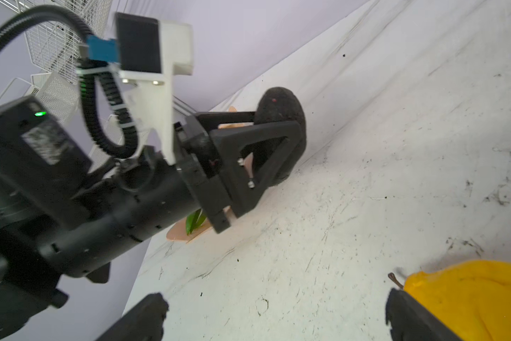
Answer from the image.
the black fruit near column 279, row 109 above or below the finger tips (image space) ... above
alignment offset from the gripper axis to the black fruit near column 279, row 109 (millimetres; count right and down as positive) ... (4, -38)
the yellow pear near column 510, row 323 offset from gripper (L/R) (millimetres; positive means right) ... 108
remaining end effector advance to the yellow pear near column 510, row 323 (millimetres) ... 6
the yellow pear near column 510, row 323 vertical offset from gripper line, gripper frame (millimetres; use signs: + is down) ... 18
